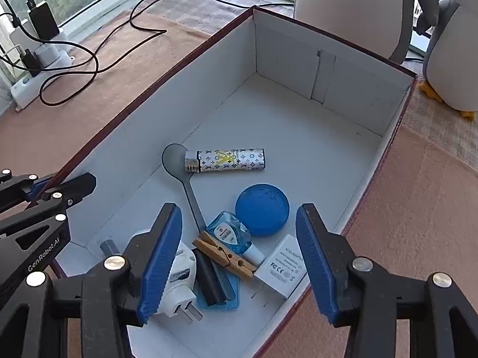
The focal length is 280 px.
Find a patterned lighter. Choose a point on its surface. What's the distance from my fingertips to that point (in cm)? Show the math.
Where the fingertips would meet: at (240, 214), depth ~ 12.9 cm
Patterned lighter: at (225, 161), depth ~ 27.9 cm
Ahead = object depth - fingertip depth = 27.9 - 12.9 = 15.0 cm
Right of the fingertips ~ -1.4 cm
Down from the fingertips ~ -1.3 cm
Distance = sqrt(ahead**2 + right**2 + down**2) = sqrt(15.0**2 + (-1.4)**2 + (-1.3)**2) = 15.1 cm
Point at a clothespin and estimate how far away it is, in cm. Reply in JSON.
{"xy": [225, 259], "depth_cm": 21.4}
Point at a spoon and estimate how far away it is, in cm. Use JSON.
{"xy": [182, 174], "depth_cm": 27.4}
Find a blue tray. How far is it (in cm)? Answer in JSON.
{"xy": [233, 303], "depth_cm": 20.9}
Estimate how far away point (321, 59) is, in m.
0.279
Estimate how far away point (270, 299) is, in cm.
21.2
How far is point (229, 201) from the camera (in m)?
0.268
